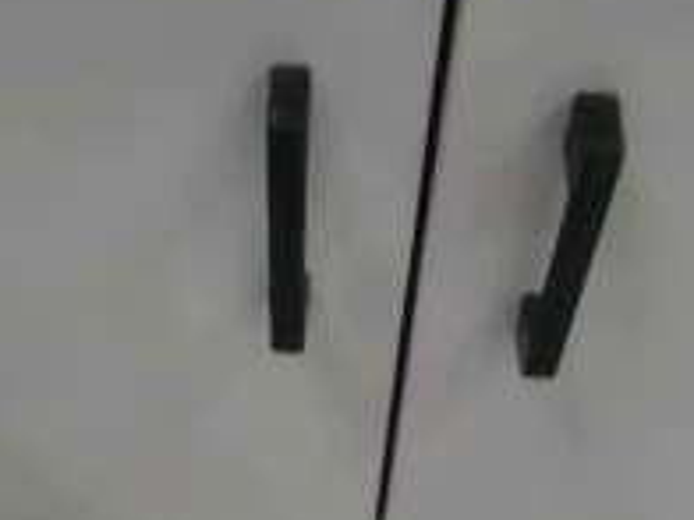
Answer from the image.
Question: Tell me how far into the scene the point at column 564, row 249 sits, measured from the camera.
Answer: 0.340 m

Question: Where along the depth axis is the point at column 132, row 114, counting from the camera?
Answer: 0.345 m

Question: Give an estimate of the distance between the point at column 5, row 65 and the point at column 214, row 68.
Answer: 0.061 m

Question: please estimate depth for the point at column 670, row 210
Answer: 0.354 m

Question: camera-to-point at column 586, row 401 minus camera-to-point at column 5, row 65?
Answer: 0.089 m

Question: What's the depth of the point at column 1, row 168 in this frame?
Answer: 0.363 m

